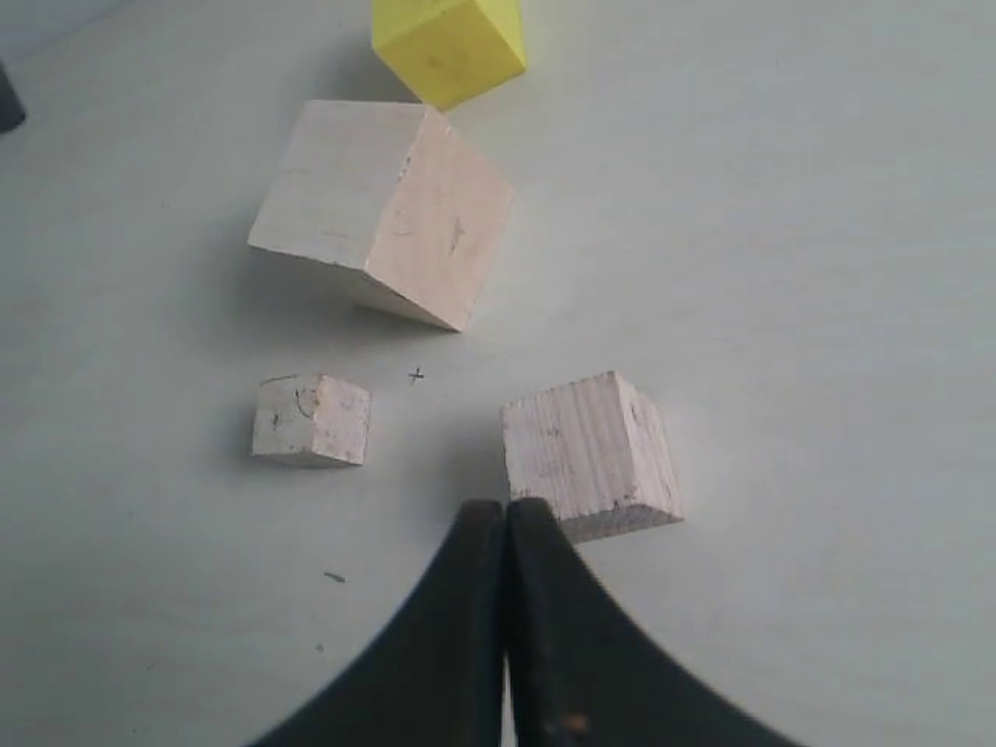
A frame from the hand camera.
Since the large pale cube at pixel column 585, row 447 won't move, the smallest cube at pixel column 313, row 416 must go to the right in the image to meet it.
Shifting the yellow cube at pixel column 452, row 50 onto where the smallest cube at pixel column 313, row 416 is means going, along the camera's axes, 0.064 m left, 0.188 m down and 0.036 m back.
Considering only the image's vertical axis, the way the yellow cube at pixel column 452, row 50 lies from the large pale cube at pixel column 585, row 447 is up.
